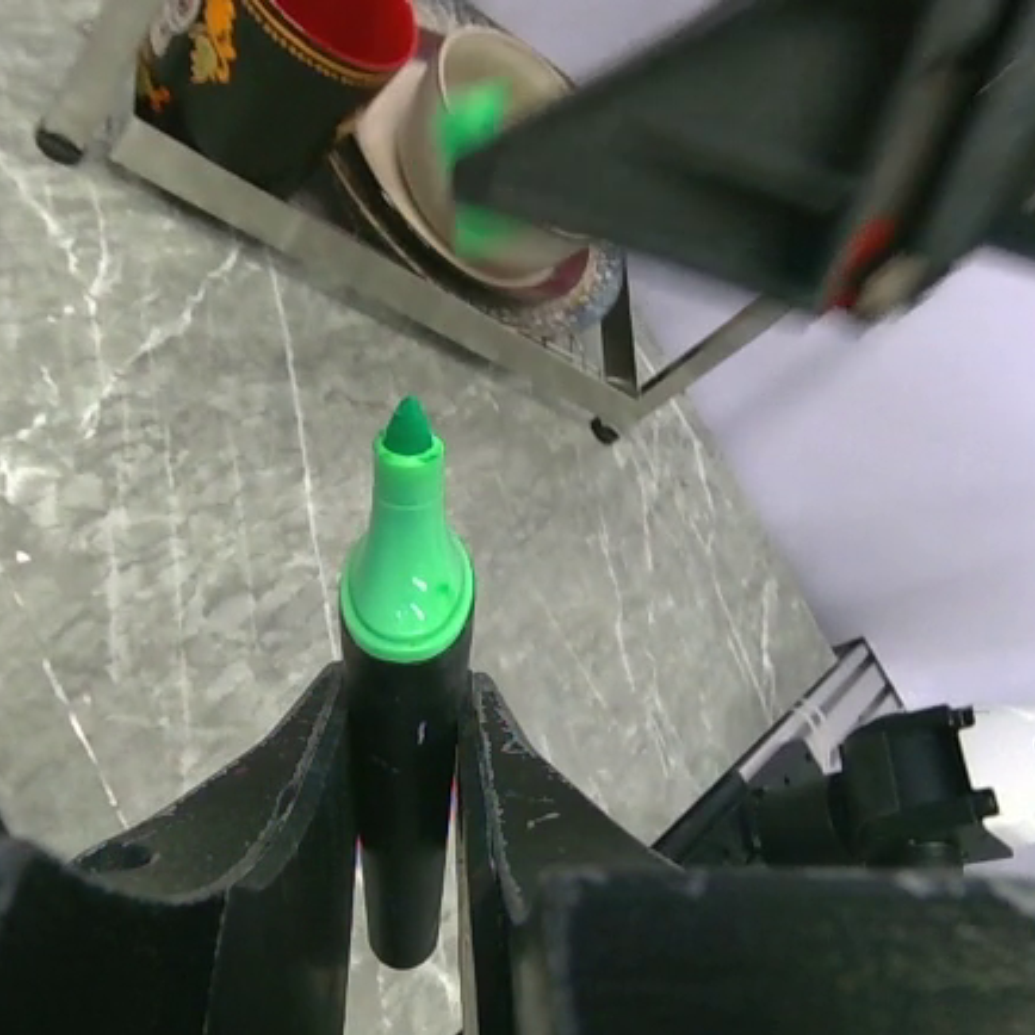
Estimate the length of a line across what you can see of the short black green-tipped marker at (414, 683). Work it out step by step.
Actual size ≈ 1.6 cm
Endpoints: (348, 679), (469, 687)
Apparent size = √((469 − 348)² + (687 − 679)²) = 121 px
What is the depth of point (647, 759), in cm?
55.7
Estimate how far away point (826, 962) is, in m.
0.033
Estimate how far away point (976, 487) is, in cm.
72.1
